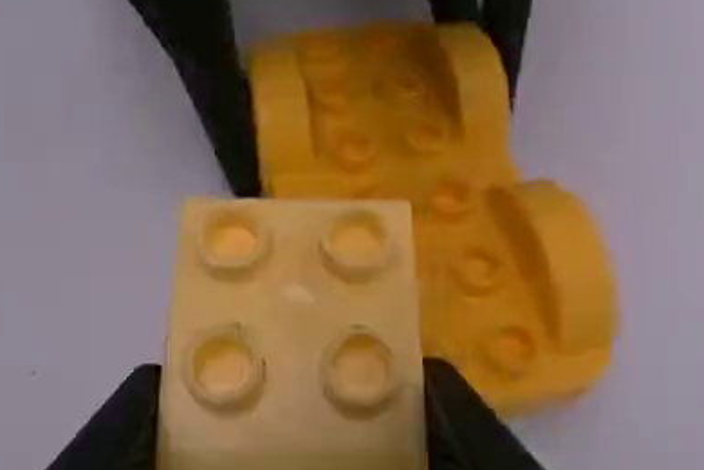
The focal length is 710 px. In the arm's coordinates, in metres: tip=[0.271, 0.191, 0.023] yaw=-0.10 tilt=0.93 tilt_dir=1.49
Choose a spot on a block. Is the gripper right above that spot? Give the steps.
Block: at (390, 111)
Going straight down, the gripper lands at: (299, 402)
Offset right in the picture ≈ 0.020 m
Offset up in the picture ≈ 0.067 m
Picture right, in the arm's axes = (cos(yaw), sin(yaw)) = (cos(-0.10), sin(-0.10)) = (0.995, -0.100)
Picture up, in the arm's axes = (-sin(yaw), cos(yaw)) = (0.100, 0.995)
Move = offset right × picture right + offset up × picture up = 0.020 × (0.995, -0.100) + 0.067 × (0.100, 0.995) = (0.027, 0.065) m
Goal = tip + move = (0.271, 0.191) + (0.027, 0.065) = (0.298, 0.256) m
Length of the move = √(0.027² + 0.065²) = 0.070 m
Lined up (within 0.02 m)? 0.070 ≥ 0.02, so no
